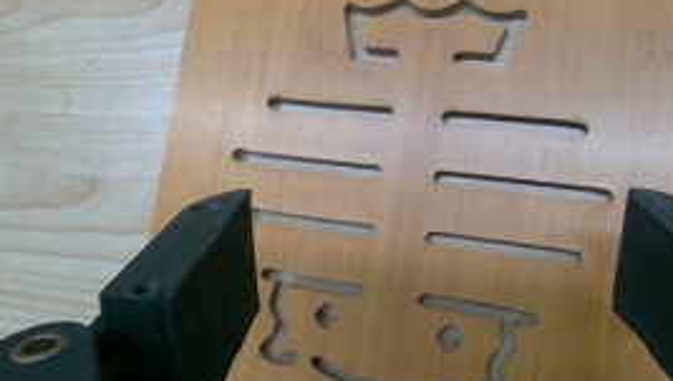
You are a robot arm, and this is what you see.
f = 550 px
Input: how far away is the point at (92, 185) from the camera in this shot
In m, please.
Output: I'd say 0.170 m.
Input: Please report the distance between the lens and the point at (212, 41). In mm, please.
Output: Around 161 mm.
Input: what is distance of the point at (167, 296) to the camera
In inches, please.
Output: That's 2.6 in.
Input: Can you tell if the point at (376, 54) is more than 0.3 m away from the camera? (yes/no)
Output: No.
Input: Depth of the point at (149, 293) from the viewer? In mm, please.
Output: Roughly 68 mm.
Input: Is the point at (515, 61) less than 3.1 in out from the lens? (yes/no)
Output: No.
